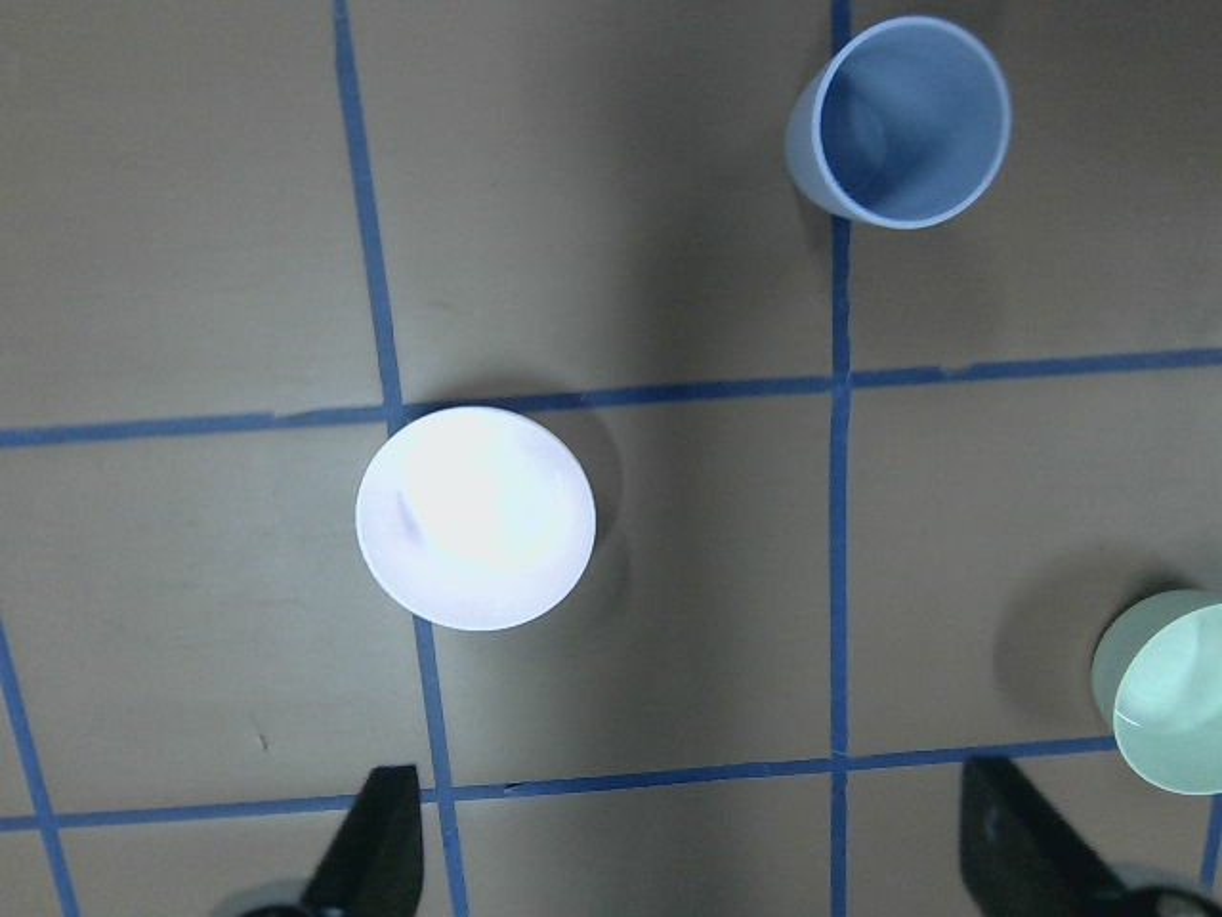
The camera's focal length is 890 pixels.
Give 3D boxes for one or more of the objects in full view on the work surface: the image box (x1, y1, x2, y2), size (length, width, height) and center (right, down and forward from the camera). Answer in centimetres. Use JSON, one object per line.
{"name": "blue cup", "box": [787, 17, 1012, 229], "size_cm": [8.0, 7.9, 10.0], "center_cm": [11.7, -14.3, 39.5]}
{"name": "white plate", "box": [355, 407, 596, 630], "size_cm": [11.7, 11.4, 3.7], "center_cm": [-6.9, 2.8, 46.7]}

